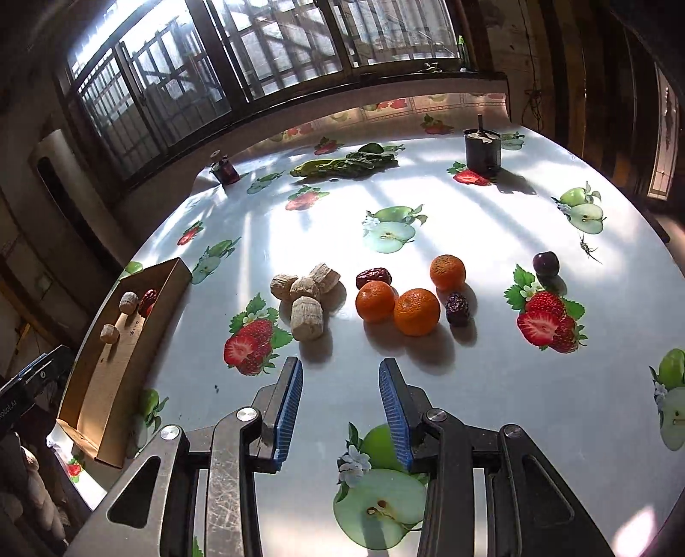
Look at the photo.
- Checking: how far is the spot at pixel <144, 376> from my camera right now in inches?
- Approx. 9.6 inches
- So how far away from us is the spot at pixel <224, 83> in this picture in inches?
- Approx. 39.6 inches
- From where the camera stands, is the spot at pixel <476, 355> or the spot at pixel <196, 143> closer?
- The spot at pixel <476, 355>
- Give the depth of the spot at pixel <165, 405> relative to the camera. (Unit: inches)
- Approx. 8.5 inches
